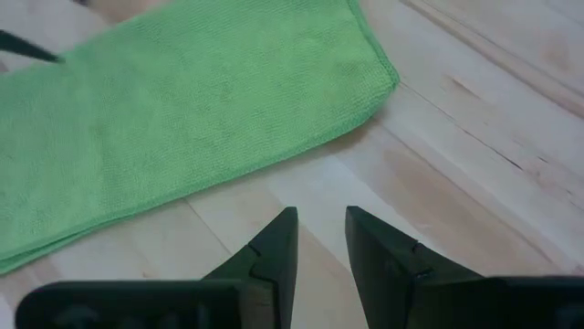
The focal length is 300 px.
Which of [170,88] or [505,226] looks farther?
[170,88]

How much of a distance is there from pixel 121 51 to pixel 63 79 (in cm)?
5.4

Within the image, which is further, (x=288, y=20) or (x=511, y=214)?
(x=288, y=20)

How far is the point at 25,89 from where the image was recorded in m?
0.24

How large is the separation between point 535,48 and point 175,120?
24.1 centimetres

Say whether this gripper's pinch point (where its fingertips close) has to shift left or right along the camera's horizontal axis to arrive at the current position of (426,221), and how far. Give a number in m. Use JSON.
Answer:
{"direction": "right", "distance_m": 0.066}

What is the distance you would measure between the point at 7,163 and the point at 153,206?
0.14 m

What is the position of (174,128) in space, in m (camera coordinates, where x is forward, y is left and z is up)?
(0.212, 0.085, 0.027)

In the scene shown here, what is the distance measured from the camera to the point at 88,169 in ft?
0.71

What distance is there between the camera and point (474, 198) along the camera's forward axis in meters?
0.17

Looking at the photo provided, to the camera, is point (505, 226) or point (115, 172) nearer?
point (505, 226)

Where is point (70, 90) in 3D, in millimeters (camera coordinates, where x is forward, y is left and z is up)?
(236, 179, 61)

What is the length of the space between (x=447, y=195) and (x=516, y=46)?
0.351 ft

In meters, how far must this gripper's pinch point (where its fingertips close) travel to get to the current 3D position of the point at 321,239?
0.07

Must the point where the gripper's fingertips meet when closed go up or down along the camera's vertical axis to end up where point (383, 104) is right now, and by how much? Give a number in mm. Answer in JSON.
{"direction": "up", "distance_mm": 58}

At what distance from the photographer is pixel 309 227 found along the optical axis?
18.0cm

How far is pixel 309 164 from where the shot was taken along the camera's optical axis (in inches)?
7.47

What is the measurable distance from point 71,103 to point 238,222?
170mm

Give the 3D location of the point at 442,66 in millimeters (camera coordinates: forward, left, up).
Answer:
(191, -96, 64)

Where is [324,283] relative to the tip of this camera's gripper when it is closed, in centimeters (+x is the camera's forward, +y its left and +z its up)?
(6.2, -0.7, -4.9)

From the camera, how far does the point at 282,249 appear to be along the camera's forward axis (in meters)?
0.07

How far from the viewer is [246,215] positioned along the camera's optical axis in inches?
7.44

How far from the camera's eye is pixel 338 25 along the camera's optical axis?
0.690 ft

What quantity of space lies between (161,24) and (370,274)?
248mm

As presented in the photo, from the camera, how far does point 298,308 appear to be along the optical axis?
0.17 meters
